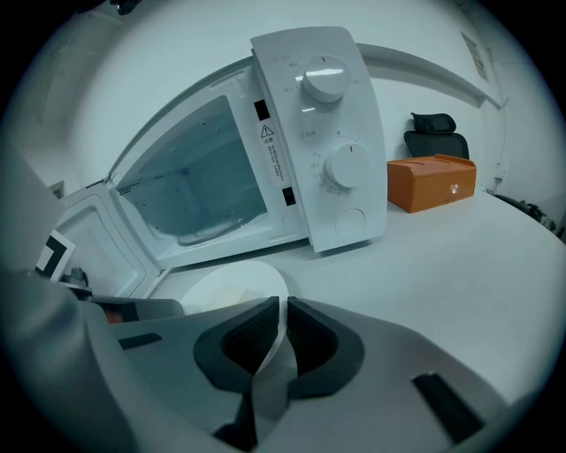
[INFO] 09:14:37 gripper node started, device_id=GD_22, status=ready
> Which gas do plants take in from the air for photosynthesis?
Carbon dioxide
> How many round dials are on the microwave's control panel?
Two dials
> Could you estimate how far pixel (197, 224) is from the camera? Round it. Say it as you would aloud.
fourteen inches
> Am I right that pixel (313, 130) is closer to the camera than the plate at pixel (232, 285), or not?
yes
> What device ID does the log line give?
The device ID is GD_22.
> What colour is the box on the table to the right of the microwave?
The box is orange-brown.
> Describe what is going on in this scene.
A gripper is held over a table in front of a microwave with its door open. A plate sits on the table near the gripper's jaws, and a box and a chair can be seen off to the right.
